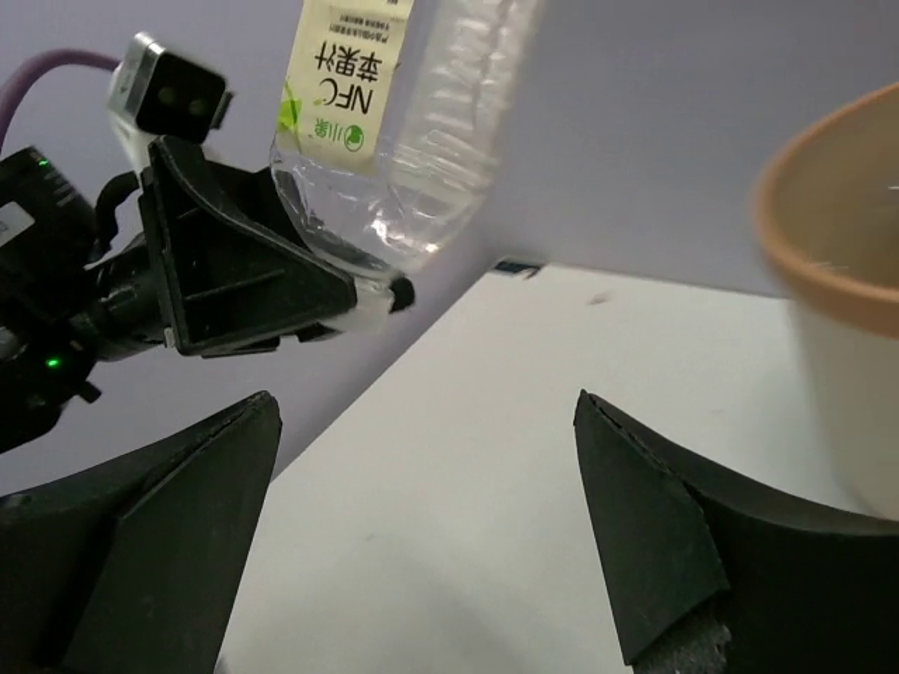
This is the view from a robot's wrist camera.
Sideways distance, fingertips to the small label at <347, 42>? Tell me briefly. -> Taken left-right from the claw, the small label at <347, 42> is located 3 centimetres left.
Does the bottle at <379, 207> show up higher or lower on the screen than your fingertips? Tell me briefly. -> The bottle at <379, 207> is higher in the image.
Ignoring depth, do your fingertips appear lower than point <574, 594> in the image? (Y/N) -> N.
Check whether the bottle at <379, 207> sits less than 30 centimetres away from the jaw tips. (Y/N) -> Y.
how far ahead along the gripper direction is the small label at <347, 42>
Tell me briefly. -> The axial distance from the jaws to the small label at <347, 42> is 14 centimetres.
